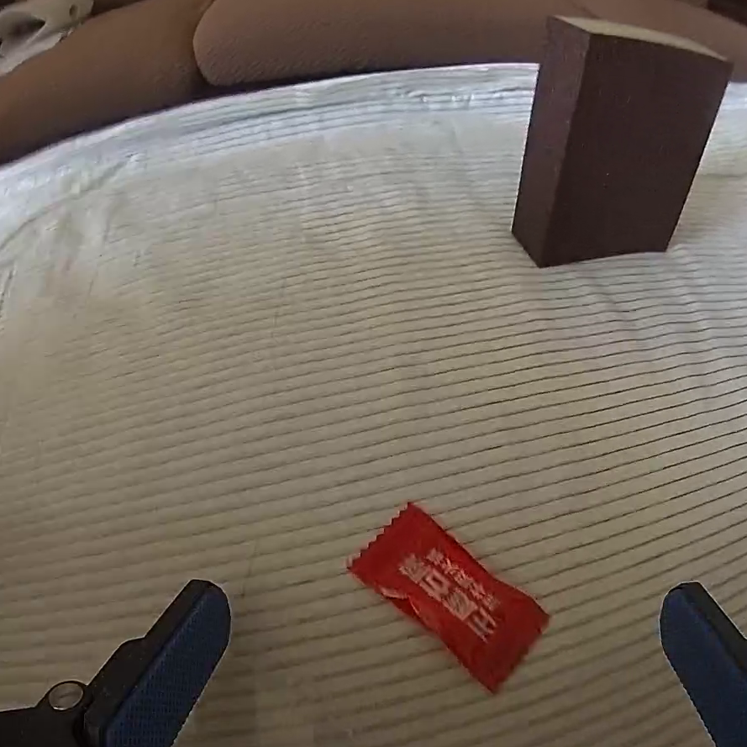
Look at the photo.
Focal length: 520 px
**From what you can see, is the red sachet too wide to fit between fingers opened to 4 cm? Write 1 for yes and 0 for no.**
0

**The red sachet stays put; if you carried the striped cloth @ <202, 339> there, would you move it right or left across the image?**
Right

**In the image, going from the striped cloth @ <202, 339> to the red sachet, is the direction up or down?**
Down

